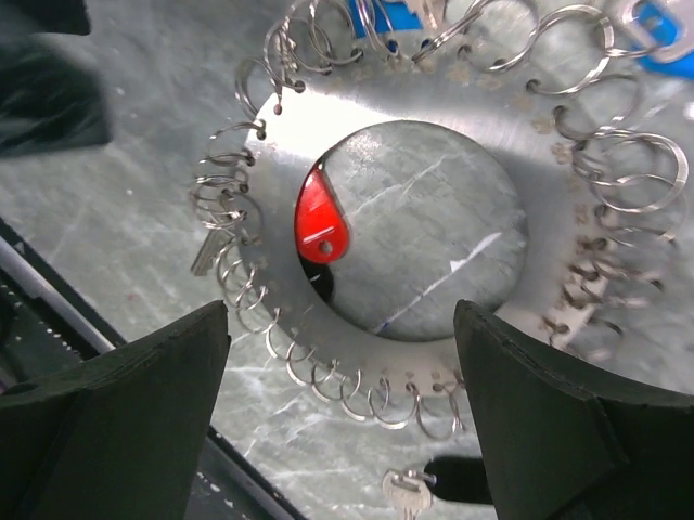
Which would be the incorrect pick if the instruction was 'take the one on the right in this view', the blue-headed key @ <658, 26> or the red-headed key @ <321, 232>?
The red-headed key
After a quarter turn clockwise of the image, which of the blue-headed key @ <658, 26> or the red-headed key @ <321, 232> lies closer to the left edge?
The red-headed key
If x runs from the photo's left edge rightward, is the blue-headed key @ <658, 26>'s x minus the red-headed key @ <321, 232>'s x negative?
No
